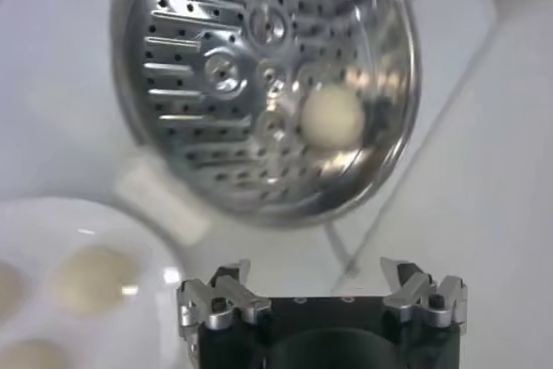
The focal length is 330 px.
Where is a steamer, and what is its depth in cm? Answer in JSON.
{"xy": [198, 110], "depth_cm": 32.2}
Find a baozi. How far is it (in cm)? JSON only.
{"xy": [331, 117], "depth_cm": 35.6}
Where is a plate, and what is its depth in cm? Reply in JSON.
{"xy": [37, 226], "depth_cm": 37.9}
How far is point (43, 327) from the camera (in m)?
0.394
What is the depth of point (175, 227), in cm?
27.8
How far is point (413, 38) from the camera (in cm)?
35.2
